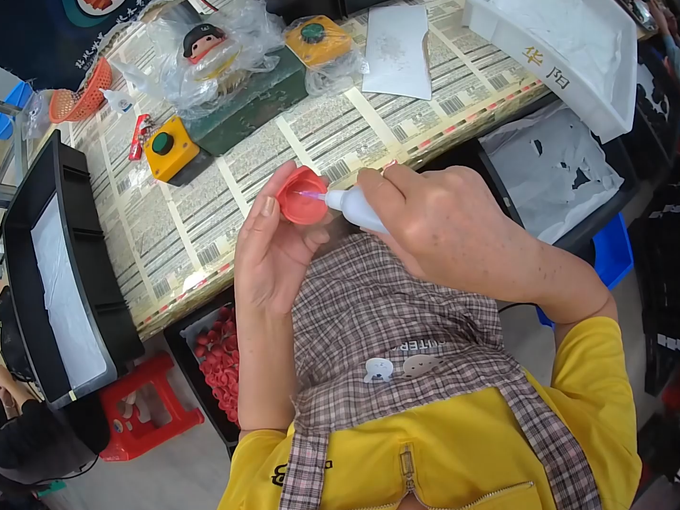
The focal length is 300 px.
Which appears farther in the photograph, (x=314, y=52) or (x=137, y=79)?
(x=137, y=79)

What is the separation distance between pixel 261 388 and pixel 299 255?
0.170 m

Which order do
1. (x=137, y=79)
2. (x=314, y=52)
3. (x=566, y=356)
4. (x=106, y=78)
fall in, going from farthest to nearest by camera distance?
(x=106, y=78) → (x=137, y=79) → (x=314, y=52) → (x=566, y=356)

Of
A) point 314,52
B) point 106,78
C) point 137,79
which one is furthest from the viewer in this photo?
point 106,78

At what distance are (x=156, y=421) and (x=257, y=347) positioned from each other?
160.5cm

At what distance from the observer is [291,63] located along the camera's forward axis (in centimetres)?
28.9

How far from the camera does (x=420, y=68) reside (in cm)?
33.2

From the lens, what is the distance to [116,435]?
734mm

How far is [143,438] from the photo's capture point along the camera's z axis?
80.4cm

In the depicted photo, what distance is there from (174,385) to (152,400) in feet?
1.192

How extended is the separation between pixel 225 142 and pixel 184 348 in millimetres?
812

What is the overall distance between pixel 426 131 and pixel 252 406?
413 mm

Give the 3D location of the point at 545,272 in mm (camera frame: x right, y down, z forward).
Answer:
(157, 13, 183)

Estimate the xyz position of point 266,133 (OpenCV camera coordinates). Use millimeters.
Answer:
(-93, -159, 351)

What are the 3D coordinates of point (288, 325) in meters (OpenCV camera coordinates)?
(-0.053, 0.073, 0.298)

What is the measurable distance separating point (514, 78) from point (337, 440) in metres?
0.510

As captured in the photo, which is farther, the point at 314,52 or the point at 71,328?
the point at 71,328

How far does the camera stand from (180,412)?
3.554 ft

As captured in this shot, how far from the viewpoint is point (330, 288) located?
512 millimetres

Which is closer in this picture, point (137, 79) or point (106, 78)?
point (137, 79)

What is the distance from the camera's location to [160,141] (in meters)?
0.294

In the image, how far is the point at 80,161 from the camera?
368 mm

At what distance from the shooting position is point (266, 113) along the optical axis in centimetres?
33.3
